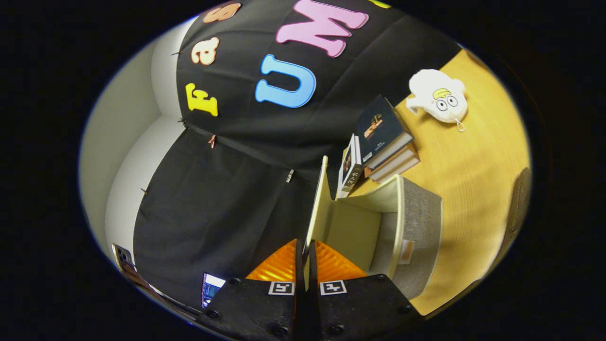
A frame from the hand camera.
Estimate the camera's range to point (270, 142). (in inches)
42.7 in

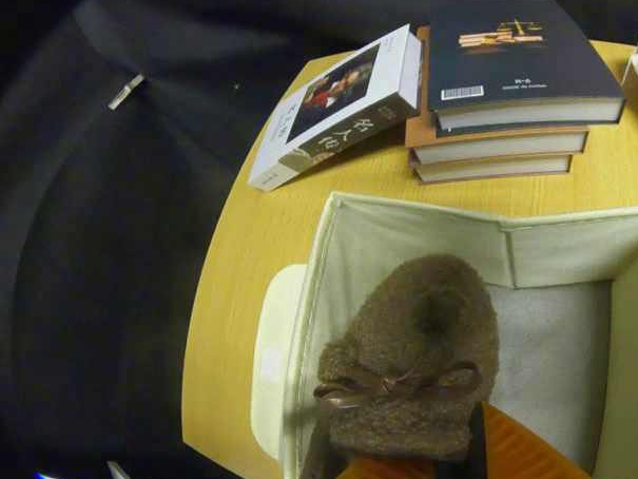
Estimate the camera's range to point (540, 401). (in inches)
8.4 in

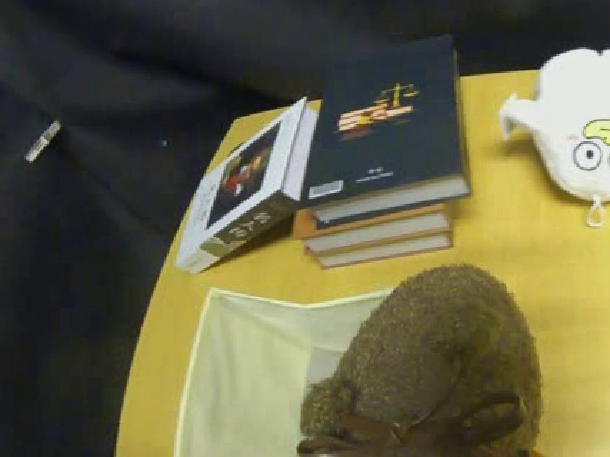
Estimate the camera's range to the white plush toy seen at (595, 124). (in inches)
15.0 in

